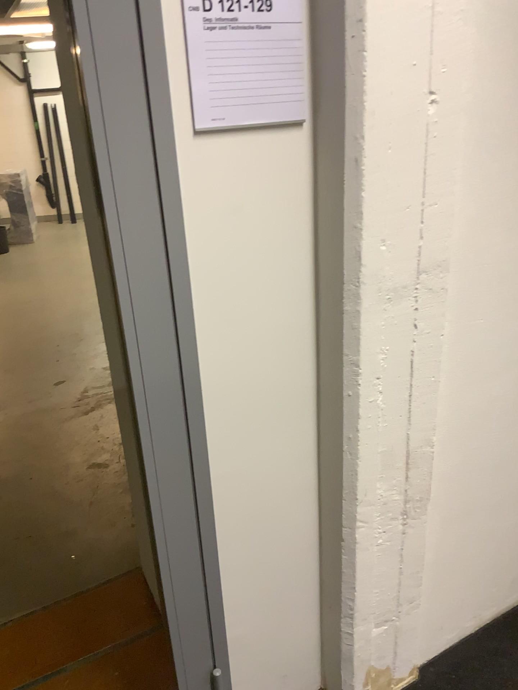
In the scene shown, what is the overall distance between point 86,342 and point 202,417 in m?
2.31

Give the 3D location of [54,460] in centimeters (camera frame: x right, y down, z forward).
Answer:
(-117, 71, 328)

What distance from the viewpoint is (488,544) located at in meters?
1.64

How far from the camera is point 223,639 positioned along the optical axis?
1.38m

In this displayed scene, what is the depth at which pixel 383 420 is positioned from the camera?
48.3 inches

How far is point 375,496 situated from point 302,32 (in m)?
0.96

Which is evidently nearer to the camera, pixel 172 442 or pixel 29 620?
pixel 172 442

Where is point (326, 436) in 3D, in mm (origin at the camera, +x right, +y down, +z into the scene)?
(152, 220, 1274)

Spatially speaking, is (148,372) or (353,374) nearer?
(148,372)

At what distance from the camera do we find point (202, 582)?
128 centimetres

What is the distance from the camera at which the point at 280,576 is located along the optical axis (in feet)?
4.63

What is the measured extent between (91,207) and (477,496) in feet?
3.96

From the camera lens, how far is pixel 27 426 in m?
3.69

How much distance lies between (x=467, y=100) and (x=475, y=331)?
0.51 m

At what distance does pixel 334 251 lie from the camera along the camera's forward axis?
111 centimetres

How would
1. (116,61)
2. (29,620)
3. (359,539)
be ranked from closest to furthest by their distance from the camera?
(116,61), (359,539), (29,620)

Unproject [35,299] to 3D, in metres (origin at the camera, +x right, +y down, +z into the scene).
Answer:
(-1.18, -0.20, 3.05)

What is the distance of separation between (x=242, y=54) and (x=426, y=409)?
818 millimetres

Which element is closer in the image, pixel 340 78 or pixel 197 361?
pixel 340 78

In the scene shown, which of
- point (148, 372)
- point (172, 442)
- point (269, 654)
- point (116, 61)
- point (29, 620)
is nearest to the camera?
point (116, 61)

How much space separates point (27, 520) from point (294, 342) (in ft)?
7.25

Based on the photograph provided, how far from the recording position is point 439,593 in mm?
1600

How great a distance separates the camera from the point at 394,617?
1494 mm
